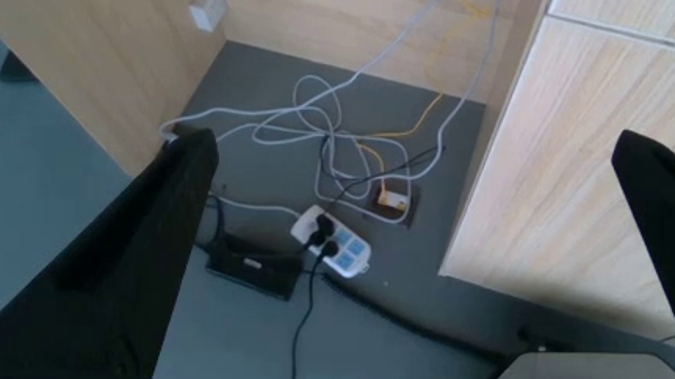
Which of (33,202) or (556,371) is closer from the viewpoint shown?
(556,371)

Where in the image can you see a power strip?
(335,248)

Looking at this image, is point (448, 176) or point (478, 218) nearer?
point (478, 218)

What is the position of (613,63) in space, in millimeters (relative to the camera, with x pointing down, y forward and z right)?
(-105, 410, 230)

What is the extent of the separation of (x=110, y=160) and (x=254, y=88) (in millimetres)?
345

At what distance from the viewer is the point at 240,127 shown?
116.7 centimetres

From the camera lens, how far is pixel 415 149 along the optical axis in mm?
1121

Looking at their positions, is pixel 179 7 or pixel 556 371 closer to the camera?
pixel 556 371

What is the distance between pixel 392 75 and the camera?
118.1 centimetres

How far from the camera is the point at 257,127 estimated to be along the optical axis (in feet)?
3.821

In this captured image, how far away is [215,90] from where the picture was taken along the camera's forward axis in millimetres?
1212

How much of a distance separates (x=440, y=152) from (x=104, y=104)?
672 mm

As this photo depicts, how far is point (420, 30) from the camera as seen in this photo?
103.6cm

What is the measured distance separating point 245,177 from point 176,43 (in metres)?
0.316

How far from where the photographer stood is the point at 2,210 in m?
1.120

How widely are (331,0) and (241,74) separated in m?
0.298

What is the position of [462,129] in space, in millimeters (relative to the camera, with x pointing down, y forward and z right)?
(-136, 1146, 285)

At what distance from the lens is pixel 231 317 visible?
1005mm
